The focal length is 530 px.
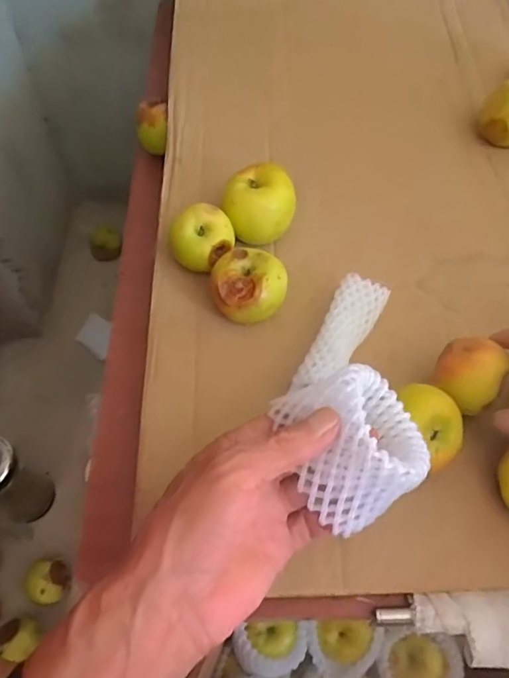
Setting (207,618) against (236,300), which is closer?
(207,618)

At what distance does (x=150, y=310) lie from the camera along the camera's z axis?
1.381 feet

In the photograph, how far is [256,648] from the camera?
50.9cm

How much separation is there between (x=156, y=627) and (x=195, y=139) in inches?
16.95

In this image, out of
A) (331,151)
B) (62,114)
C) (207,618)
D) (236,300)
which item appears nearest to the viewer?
(207,618)

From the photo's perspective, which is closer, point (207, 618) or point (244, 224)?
point (207, 618)

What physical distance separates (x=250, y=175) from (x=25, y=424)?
0.633m

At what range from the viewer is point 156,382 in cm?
39.3

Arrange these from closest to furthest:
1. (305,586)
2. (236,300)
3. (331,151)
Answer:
(305,586)
(236,300)
(331,151)

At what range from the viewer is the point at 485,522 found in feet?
1.149

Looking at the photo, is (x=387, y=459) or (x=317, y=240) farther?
(x=317, y=240)

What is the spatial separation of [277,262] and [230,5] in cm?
41.4

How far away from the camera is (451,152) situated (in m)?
0.560

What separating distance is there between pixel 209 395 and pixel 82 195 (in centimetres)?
74.1

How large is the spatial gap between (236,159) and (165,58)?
16.3cm

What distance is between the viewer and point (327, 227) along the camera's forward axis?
50.0 cm

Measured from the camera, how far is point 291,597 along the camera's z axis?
33.1 centimetres

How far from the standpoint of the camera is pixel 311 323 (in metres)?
0.440

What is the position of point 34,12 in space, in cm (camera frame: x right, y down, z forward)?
(-34.1, -50.5, 81.7)

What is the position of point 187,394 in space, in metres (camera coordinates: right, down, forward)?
(-0.050, 0.042, 0.396)

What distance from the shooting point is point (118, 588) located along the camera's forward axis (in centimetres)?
23.6

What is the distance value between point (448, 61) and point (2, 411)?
2.691 ft

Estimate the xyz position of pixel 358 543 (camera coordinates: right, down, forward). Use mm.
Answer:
(69, 135, 348)
